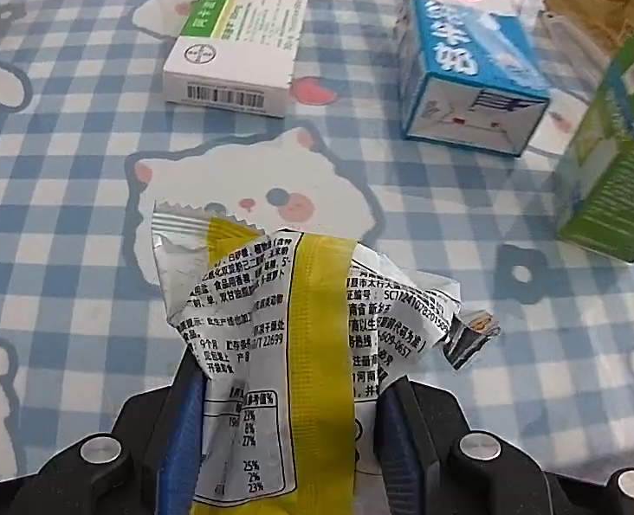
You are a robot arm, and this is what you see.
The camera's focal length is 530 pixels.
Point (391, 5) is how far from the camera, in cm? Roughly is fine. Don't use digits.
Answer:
Thirty-three centimetres
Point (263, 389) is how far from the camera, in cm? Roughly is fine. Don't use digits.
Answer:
Ten centimetres
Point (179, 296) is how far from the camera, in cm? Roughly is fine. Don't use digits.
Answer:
Twelve centimetres
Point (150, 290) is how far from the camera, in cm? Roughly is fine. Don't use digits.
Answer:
Nineteen centimetres
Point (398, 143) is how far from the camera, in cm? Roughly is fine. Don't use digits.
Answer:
Twenty-five centimetres
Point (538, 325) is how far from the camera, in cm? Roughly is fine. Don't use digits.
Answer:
Twenty-one centimetres
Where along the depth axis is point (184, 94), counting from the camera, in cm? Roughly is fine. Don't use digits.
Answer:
Twenty-four centimetres
